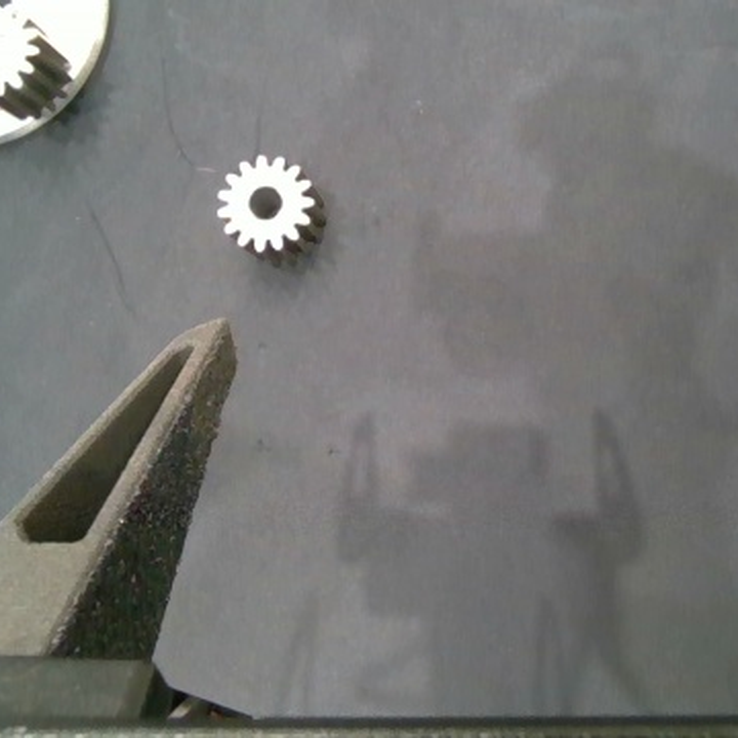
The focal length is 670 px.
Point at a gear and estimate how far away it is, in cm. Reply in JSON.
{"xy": [271, 214], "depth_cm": 29.6}
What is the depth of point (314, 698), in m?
0.292
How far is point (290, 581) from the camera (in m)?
0.297
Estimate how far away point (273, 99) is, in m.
0.314
